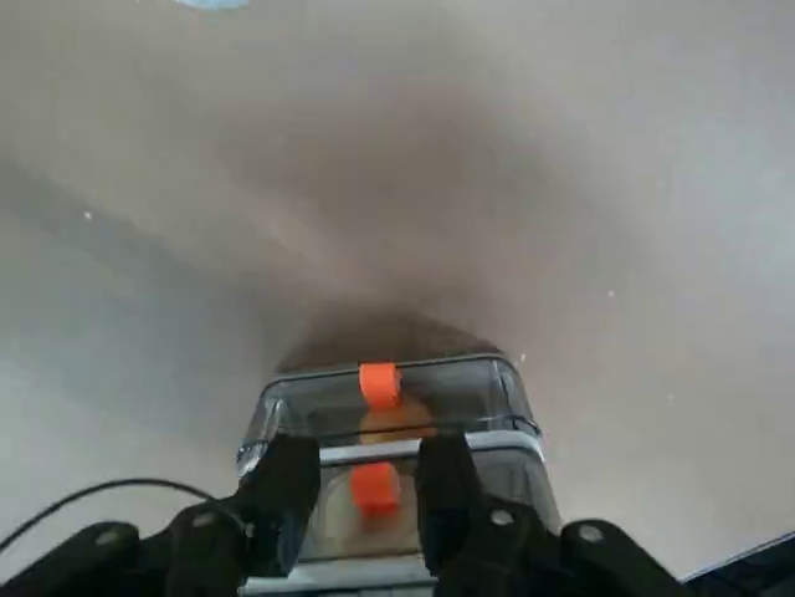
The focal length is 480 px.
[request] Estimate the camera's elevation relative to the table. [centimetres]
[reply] 18 cm.
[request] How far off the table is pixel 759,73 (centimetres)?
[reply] 0 cm.
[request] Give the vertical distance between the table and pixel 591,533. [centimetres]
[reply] 13 cm.
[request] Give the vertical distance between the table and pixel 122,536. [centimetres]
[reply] 13 cm.
